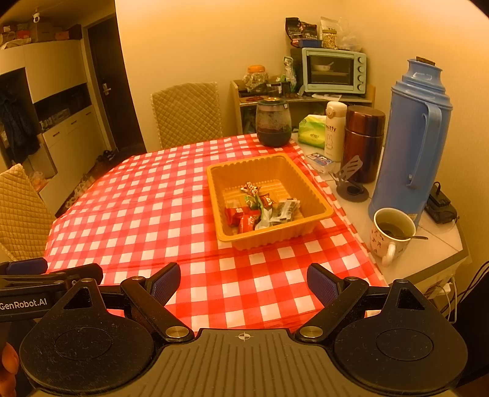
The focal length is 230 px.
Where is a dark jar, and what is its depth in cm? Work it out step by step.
Location: (273, 122)
Edges: (255, 122), (291, 122)
Apparent size = 291 − 255 = 36 px
Actual size ≈ 12.1 cm
Distance from the camera = focal length × actual size ÷ apparent size = 230 × 12.1 ÷ 36 = 77.3 cm
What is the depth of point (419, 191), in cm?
33.4
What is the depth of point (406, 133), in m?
0.30
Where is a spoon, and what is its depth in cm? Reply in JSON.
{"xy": [420, 238], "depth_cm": 37.7}
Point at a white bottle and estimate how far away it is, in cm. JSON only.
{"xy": [335, 131], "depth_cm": 60.7}
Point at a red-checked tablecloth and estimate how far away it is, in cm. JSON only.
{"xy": [153, 208], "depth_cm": 56.7}
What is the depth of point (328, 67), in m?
1.15
